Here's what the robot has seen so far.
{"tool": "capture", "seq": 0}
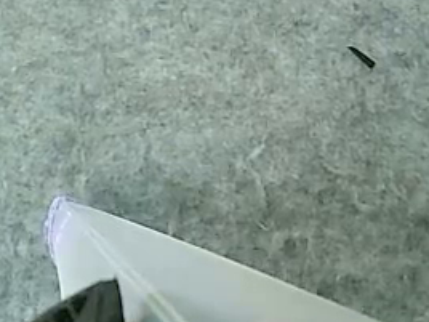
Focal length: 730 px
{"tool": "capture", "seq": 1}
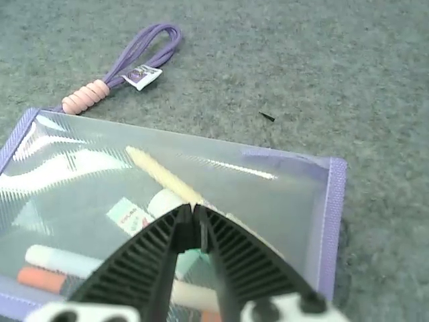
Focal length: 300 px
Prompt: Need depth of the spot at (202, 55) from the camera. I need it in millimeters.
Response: 227

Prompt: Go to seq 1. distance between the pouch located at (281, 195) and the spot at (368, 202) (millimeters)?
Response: 56

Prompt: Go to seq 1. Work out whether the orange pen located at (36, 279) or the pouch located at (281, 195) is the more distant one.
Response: pouch

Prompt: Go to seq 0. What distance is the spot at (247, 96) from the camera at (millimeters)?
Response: 278

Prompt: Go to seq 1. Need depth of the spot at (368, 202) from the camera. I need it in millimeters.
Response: 189

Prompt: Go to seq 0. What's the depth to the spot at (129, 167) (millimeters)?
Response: 272

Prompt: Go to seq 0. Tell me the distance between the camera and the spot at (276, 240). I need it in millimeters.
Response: 276

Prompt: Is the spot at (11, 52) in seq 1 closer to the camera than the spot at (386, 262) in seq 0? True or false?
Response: true

